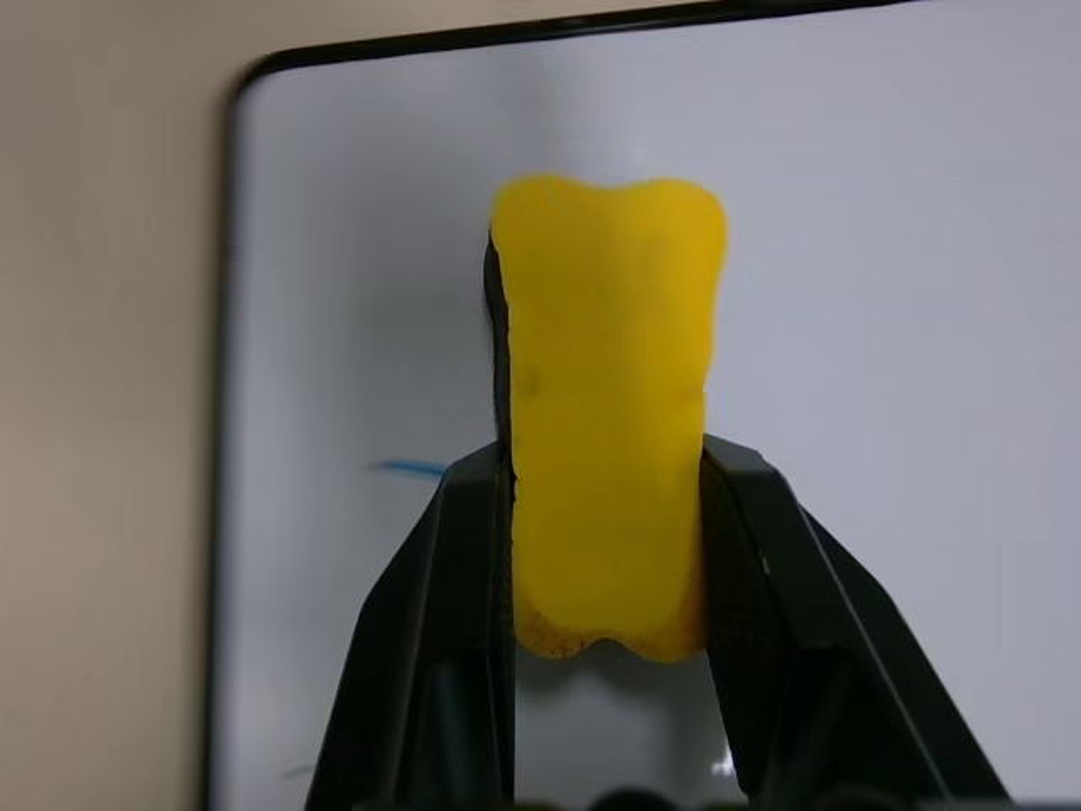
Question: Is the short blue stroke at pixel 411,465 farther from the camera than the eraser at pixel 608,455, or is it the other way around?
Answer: the short blue stroke

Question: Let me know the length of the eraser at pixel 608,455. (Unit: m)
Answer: 0.061m

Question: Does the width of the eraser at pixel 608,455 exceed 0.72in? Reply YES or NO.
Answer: YES

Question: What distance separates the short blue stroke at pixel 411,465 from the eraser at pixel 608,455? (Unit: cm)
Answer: 3.7cm

